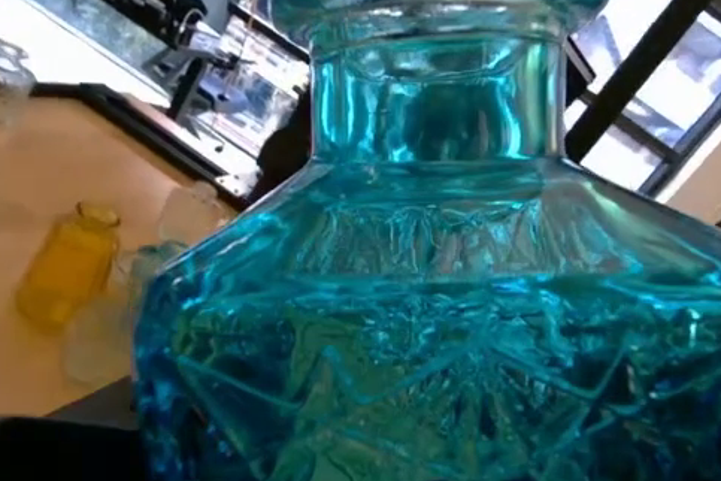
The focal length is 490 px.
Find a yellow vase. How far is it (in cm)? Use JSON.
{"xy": [67, 274], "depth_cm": 40.5}
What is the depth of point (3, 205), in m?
0.521
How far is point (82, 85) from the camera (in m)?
0.848
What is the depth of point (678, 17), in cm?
63.7
